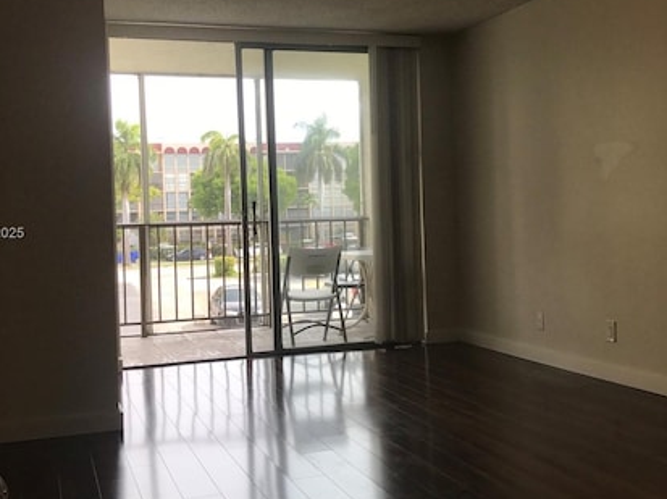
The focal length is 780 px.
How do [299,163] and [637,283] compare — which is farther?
[299,163]

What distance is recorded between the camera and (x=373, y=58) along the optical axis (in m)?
5.51

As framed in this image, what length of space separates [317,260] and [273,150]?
2.74ft

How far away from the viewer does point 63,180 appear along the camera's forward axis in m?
3.53

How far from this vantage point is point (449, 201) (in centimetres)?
574

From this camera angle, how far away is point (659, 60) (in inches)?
150

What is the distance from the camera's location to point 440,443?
3.22 m

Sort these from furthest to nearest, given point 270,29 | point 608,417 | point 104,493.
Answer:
1. point 270,29
2. point 608,417
3. point 104,493

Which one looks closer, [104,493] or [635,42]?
[104,493]

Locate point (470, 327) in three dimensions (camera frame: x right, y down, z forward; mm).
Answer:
(998, 562, 5667)

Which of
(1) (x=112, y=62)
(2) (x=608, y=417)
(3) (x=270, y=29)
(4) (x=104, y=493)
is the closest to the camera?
(4) (x=104, y=493)

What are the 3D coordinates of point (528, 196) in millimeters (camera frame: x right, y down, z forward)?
(1240, -339, 4930)

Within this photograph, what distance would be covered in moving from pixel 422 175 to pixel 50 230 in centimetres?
291

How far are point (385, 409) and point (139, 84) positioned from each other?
166 inches

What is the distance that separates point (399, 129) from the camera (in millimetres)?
5601

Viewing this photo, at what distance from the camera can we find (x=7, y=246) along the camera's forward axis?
3.46 m

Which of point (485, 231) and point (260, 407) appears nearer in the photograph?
point (260, 407)

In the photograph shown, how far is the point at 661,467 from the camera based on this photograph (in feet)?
9.28

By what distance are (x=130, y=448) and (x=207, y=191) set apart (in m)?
4.14

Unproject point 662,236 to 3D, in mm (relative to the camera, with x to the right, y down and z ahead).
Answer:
(1638, -65, 3867)

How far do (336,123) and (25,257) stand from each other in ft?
8.62

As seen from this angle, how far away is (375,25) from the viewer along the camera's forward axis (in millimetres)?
5217

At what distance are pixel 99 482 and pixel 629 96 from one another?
10.3ft
